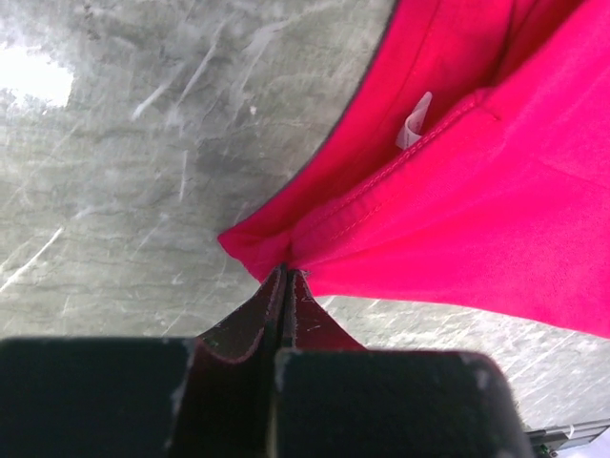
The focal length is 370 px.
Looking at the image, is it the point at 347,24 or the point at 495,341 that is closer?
the point at 347,24

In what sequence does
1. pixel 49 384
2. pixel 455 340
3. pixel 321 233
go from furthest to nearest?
pixel 455 340 > pixel 321 233 > pixel 49 384

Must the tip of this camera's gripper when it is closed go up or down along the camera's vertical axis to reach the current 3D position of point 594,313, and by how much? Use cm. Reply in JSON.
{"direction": "down", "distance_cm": 5.0}

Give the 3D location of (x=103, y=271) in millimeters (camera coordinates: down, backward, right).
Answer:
(16, -147, -79)

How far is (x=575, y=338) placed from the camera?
375 millimetres

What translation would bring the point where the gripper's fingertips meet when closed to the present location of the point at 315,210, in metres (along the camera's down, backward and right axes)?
(-0.027, -0.013, 0.011)

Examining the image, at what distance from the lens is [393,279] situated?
8.12 inches

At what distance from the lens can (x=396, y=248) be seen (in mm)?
189

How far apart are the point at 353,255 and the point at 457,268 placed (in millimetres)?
79

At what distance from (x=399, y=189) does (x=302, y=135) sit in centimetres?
4.8

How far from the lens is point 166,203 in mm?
140

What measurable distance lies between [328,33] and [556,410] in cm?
60.7

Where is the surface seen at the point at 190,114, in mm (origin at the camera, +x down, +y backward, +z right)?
(-39, -125, -38)

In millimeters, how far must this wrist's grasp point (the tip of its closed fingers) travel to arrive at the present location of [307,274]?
30

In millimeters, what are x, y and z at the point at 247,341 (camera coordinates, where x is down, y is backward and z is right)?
(22, -77, -12)

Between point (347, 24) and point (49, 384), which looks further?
point (347, 24)

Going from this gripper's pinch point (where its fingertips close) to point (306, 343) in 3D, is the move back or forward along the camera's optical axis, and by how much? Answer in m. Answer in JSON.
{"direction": "back", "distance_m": 0.072}

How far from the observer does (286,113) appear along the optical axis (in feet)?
0.446

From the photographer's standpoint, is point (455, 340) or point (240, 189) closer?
point (240, 189)

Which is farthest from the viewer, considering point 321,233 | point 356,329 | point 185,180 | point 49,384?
point 356,329

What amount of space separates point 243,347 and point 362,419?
4.6cm

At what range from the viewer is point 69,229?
0.133 meters

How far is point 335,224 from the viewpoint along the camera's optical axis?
16.0cm

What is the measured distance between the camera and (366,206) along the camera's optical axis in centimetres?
16.0

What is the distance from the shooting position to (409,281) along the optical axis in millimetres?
213

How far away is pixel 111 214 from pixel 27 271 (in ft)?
0.125

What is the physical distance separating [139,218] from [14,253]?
0.044m
